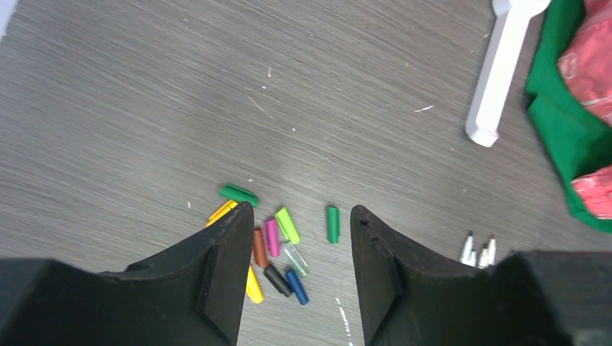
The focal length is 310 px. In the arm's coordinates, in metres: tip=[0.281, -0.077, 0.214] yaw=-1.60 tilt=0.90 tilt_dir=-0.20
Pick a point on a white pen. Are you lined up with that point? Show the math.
White pen: at (468, 244)
Where the gripper would land if it went straight down: (266, 192)
Gap right in the picture ≈ 0.246 m
Gap up in the picture ≈ -0.067 m
Picture right, in the arm's axes = (cos(yaw), sin(yaw)) = (cos(-1.60), sin(-1.60)) = (-0.029, -1.000)
Picture up, in the arm's axes = (-sin(yaw), cos(yaw)) = (1.000, -0.029)
Move = gap right × picture right + gap up × picture up = 0.246 × (-0.029, -1.000) + (-0.067) × (1.000, -0.029) = (-0.074, -0.244) m
Goal = tip + move = (0.281, -0.077) + (-0.074, -0.244) = (0.207, -0.321) m
Length of the move = √((-0.074)² + (-0.244)²) = 0.255 m
Lined up (within 0.02 m)? 0.255 ≥ 0.02, so no
